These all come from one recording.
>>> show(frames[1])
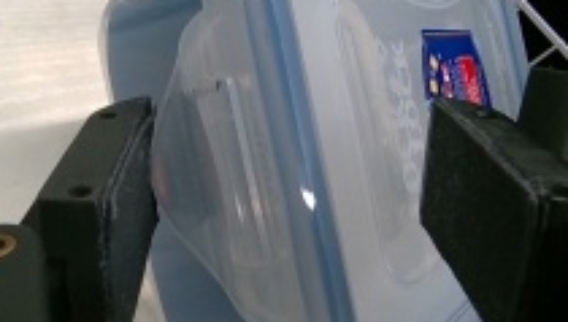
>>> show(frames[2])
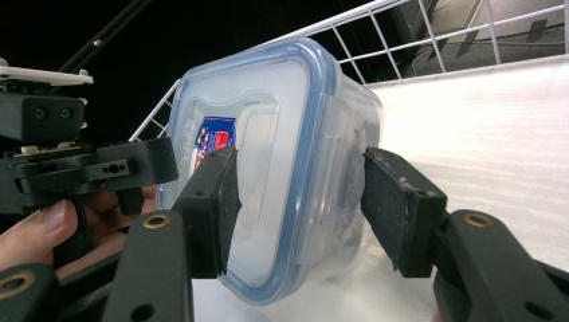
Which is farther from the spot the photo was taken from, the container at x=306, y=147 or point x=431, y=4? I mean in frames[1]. point x=431, y=4
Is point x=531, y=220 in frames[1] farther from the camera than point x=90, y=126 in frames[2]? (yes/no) No
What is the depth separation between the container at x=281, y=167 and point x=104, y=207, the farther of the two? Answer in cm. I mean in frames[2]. 11.0
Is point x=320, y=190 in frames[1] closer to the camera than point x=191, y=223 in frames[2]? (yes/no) No
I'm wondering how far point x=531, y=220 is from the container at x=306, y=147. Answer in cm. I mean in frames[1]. 3.8
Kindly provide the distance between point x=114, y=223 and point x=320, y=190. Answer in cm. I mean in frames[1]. 3.7
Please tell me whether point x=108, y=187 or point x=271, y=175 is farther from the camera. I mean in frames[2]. point x=108, y=187
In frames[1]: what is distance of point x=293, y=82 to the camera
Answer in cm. 9.5
